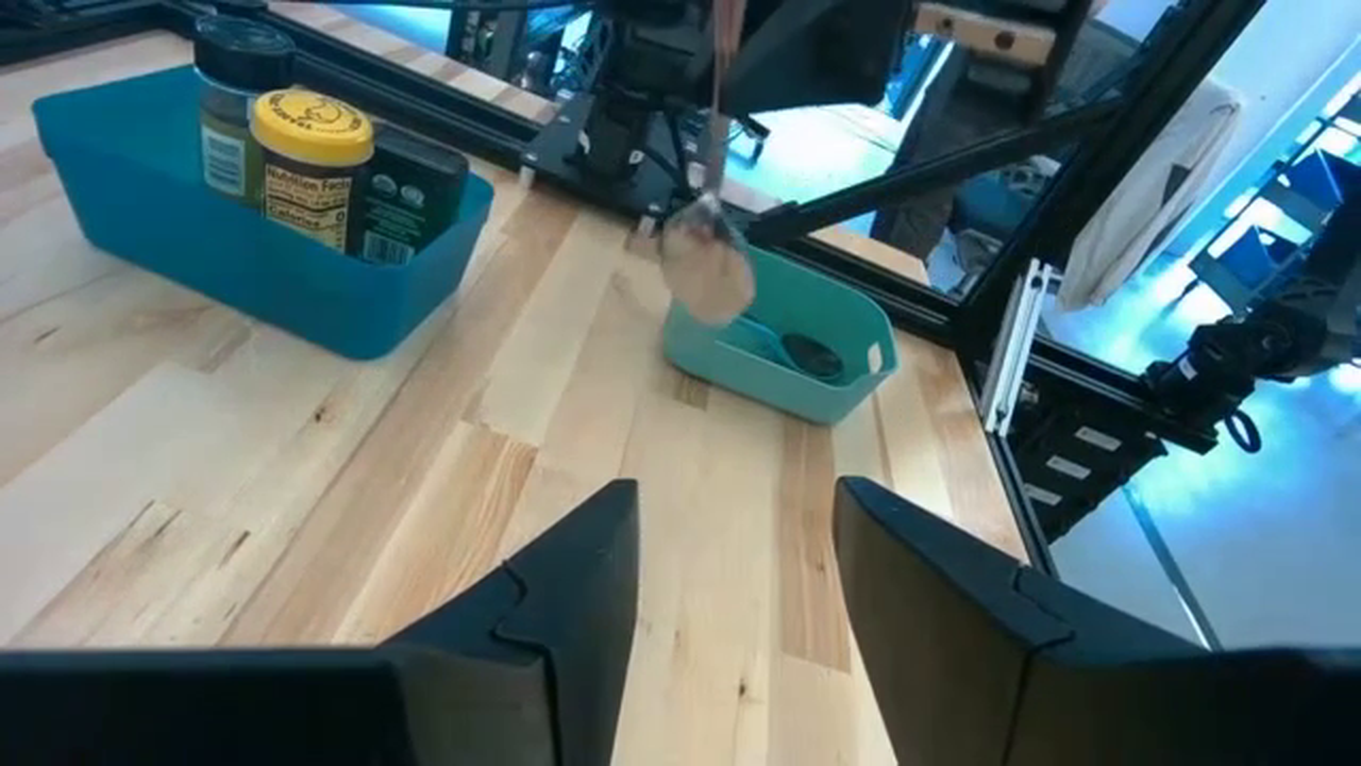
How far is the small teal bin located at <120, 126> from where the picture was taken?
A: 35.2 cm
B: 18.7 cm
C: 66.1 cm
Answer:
A
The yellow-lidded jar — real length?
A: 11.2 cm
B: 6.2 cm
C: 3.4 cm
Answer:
B
